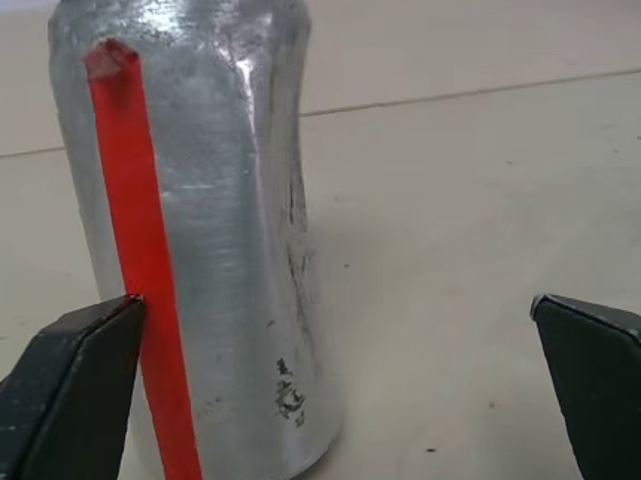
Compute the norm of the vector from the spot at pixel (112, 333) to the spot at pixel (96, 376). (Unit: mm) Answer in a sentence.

Measured point to point, the spot at pixel (112, 333) and the spot at pixel (96, 376) are 11 millimeters apart.

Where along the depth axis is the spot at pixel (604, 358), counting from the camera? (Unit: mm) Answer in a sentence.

The distance between the lens and the spot at pixel (604, 358) is 82 millimeters.

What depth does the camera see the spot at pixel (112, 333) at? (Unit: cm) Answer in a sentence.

In camera coordinates, the spot at pixel (112, 333) has a depth of 8.5 centimeters.

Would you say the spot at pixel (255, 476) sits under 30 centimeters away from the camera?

Yes

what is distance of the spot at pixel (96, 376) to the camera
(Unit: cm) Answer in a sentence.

Seen from the camera, the spot at pixel (96, 376) lies at a depth of 7.4 centimeters.

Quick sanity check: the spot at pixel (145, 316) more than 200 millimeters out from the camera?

No

